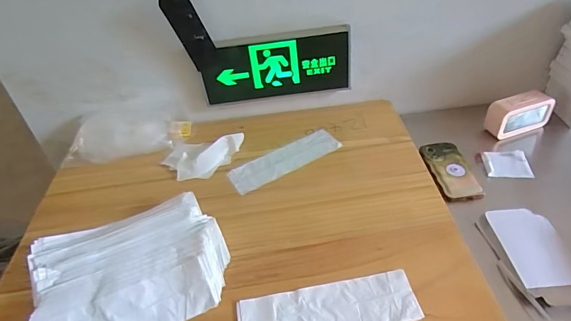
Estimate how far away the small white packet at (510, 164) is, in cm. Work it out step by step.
Edges: (480, 153), (534, 177)
Real size ≈ 12.2 cm
Size in the image = √((534 − 480)² + (177 − 153)²) = 59 px
Focal length ≈ 390 px
Distance from the camera = focal length × real size ÷ size in the image = 390 × 12.2 ÷ 59 = 80.6 cm
